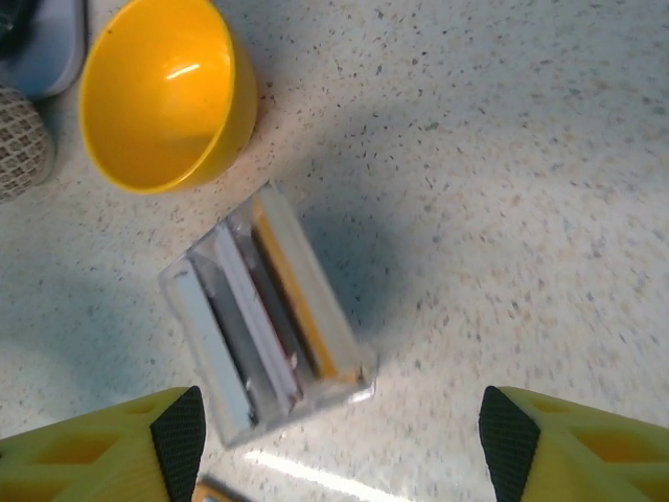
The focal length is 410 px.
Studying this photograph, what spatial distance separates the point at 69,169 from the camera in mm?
329

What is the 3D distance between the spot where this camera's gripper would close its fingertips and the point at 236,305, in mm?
107

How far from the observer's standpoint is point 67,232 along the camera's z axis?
12.91 inches

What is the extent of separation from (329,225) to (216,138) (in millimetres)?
79

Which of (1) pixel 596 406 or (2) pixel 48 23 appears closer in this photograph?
(1) pixel 596 406

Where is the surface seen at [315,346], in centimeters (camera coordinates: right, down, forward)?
(-0.9, 3.7, 16.7)

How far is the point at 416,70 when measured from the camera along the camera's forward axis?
0.738 feet

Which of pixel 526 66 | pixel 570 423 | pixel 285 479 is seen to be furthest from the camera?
pixel 285 479

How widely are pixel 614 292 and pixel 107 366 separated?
0.333 m

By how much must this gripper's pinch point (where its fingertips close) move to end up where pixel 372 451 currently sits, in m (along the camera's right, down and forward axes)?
(0.019, 0.076, 0.136)

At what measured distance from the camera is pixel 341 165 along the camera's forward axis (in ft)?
0.788

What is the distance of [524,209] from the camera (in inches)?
8.00

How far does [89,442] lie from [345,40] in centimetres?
23.9

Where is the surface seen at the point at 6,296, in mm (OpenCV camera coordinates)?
(-289, 36, 356)

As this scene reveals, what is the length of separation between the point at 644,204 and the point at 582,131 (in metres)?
0.044

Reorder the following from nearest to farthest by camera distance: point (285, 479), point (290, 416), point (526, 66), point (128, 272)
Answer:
point (290, 416)
point (526, 66)
point (285, 479)
point (128, 272)

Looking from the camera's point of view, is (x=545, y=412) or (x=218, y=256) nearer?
(x=545, y=412)

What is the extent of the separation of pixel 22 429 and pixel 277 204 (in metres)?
0.340

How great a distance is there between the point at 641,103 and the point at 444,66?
0.307 feet

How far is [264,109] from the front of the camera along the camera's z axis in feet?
0.855

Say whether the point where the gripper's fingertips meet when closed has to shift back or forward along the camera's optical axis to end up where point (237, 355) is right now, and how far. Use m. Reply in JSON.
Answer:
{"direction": "forward", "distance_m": 0.100}

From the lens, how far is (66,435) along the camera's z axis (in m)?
0.070

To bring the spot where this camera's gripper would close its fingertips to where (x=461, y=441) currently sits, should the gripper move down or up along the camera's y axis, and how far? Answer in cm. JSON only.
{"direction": "down", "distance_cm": 6.2}

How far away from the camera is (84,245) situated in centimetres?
32.0

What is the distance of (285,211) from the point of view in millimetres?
174

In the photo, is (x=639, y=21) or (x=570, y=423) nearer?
(x=570, y=423)

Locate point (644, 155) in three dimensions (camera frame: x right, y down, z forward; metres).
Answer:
(0.141, -0.046, 0.185)
